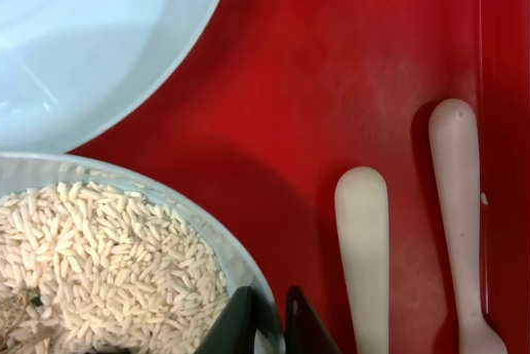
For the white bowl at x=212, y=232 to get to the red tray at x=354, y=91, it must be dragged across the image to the right.
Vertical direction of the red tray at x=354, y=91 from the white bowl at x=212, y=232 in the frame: up
